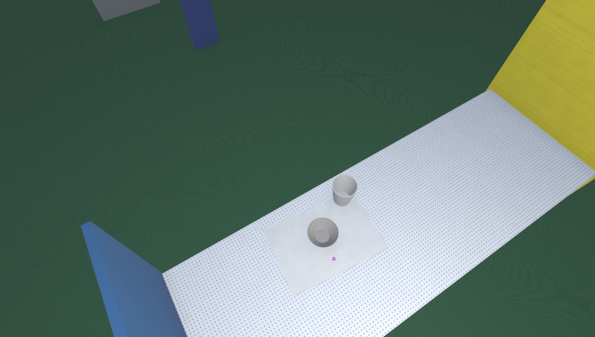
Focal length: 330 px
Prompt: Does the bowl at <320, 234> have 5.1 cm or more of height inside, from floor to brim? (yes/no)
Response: no

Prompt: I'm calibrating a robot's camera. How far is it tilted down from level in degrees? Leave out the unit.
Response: 59

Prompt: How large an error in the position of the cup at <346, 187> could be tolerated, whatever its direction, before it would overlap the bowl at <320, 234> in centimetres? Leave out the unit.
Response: 7.3

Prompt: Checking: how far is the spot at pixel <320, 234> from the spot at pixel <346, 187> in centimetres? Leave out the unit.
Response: 19.6

